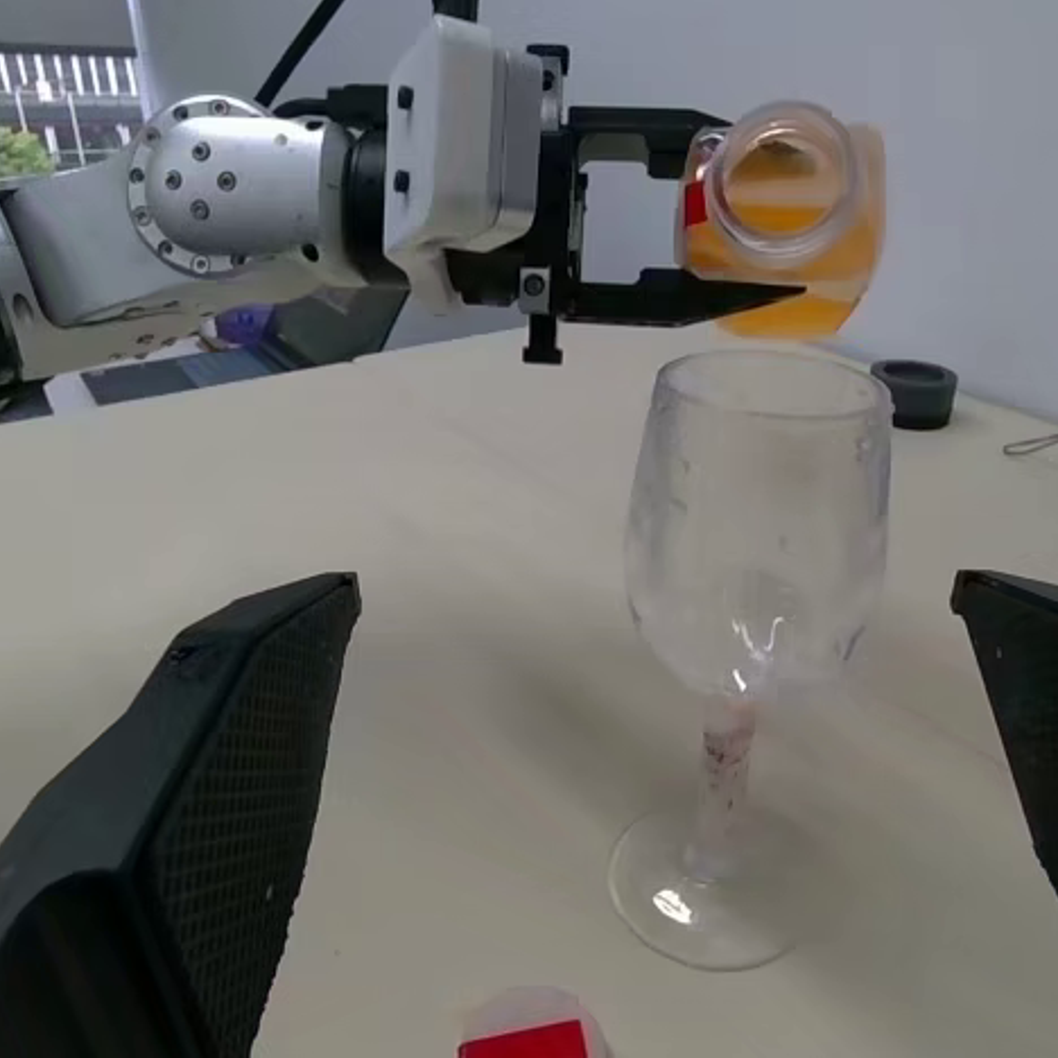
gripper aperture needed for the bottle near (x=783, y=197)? 0.057 metres.
